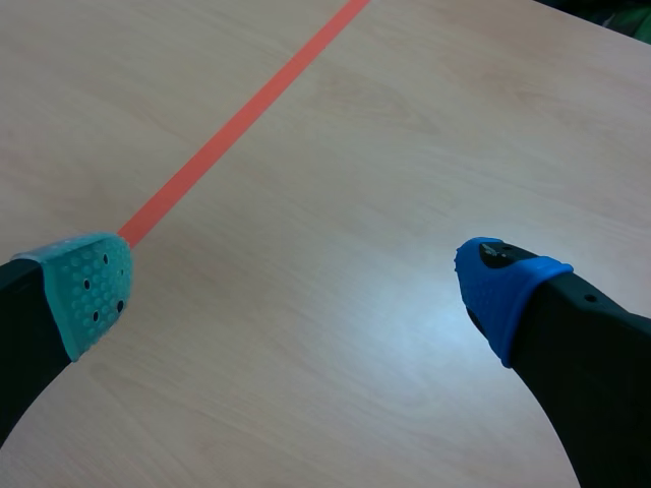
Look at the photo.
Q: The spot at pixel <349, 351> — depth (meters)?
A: 0.291 meters.
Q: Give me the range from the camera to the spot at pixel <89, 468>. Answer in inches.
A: 9.4 inches.
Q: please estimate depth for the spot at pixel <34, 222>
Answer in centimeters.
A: 30.9 centimeters.
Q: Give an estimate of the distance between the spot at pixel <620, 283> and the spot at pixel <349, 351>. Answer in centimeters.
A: 24.6 centimeters.
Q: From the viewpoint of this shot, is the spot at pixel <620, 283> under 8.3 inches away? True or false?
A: False.
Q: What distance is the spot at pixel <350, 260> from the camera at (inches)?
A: 12.7 inches.
